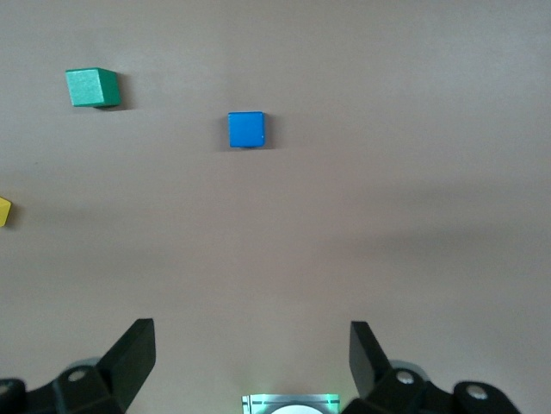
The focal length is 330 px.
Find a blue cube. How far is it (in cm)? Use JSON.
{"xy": [245, 125], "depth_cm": 48.7}
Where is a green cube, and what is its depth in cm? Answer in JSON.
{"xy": [92, 86], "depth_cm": 47.5}
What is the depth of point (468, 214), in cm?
56.1
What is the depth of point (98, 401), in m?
0.09
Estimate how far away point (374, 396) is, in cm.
9.7
